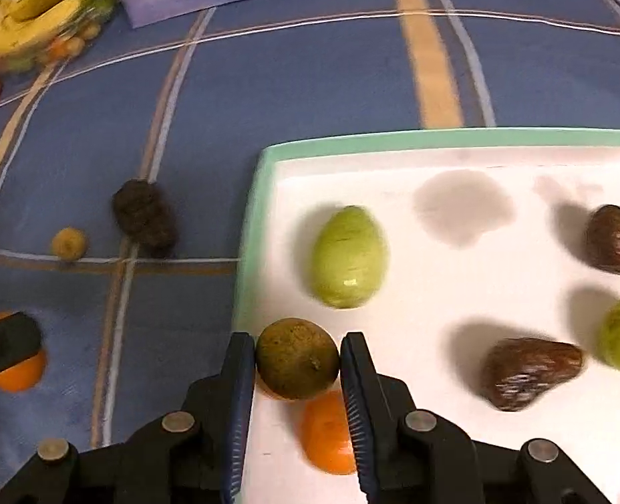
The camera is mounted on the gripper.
What depth does the camera see point (x=611, y=70) at?
Answer: The depth is 9.8 inches.
What distance is point (x=16, y=416) from the camera at?
Answer: Roughly 8.7 inches.
What distance separates point (x=355, y=0) from the camera?
Answer: 13.1 inches from the camera.
